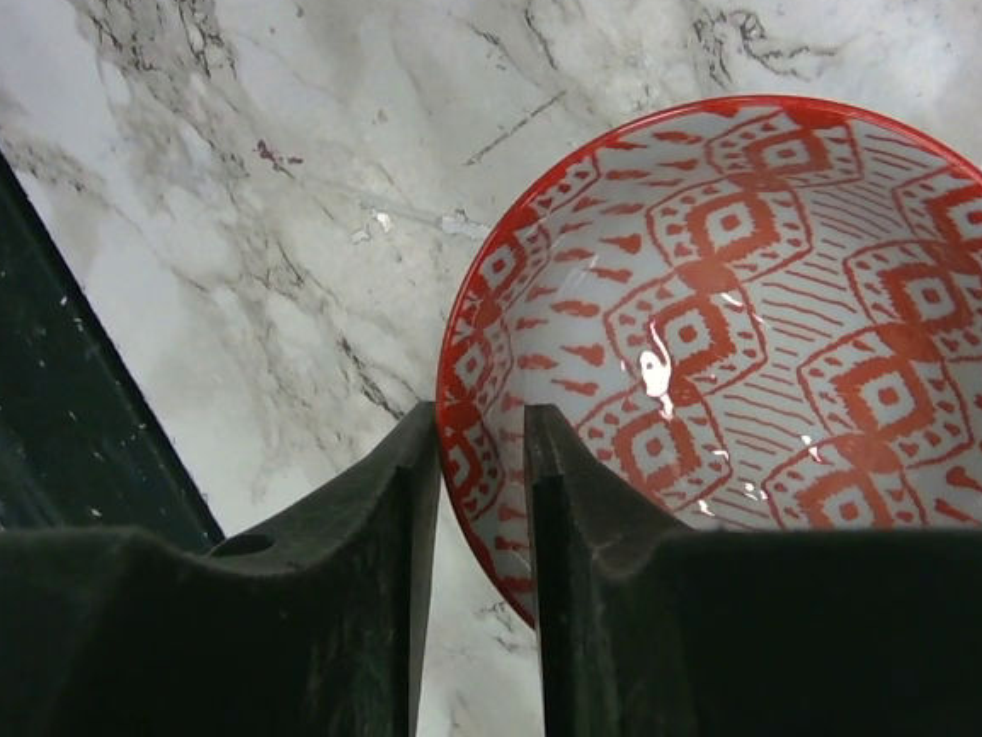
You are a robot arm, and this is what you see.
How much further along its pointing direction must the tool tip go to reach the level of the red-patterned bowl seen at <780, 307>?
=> 0.019 m.
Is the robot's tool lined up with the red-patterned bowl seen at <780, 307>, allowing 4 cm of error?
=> No.
